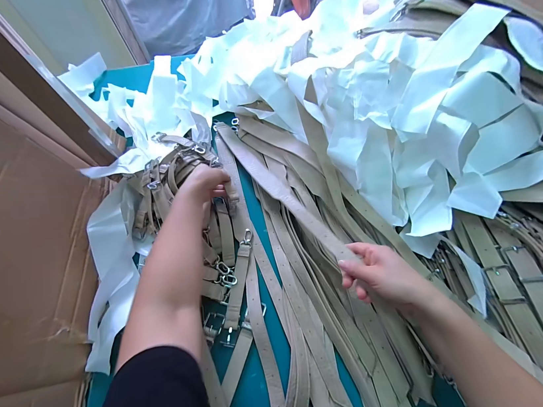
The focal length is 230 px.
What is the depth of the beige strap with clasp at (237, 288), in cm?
43.7
